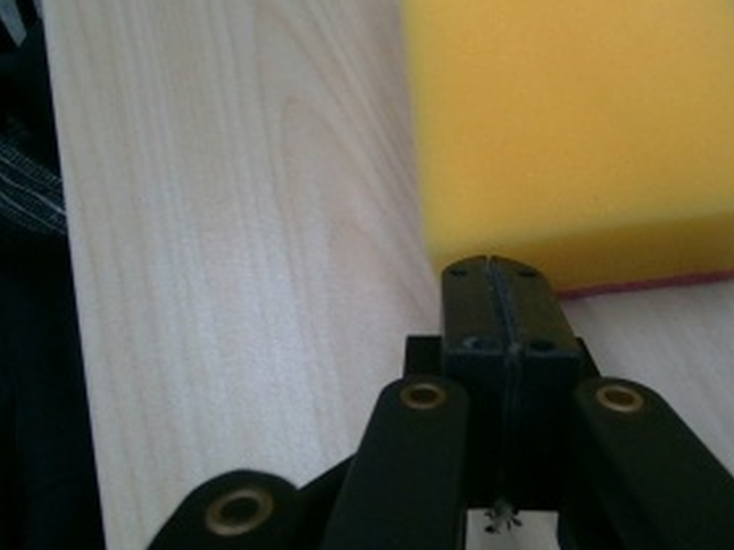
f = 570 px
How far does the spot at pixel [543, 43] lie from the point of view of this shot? Along the camera's viewing axis, the spot at pixel [543, 43] is 4.5 in out.
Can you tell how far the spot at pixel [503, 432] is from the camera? In this image, the depth of the spot at pixel [503, 432] is roughly 2.9 in.
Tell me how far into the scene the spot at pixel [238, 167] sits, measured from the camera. Looking through the camera, the spot at pixel [238, 167] is about 6.2 in away.
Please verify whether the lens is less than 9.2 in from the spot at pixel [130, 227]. Yep
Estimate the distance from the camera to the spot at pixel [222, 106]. The spot at pixel [222, 106] appears at a camera distance of 6.6 in.
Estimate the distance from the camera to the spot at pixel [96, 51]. The spot at pixel [96, 51] sits 7.5 in from the camera.
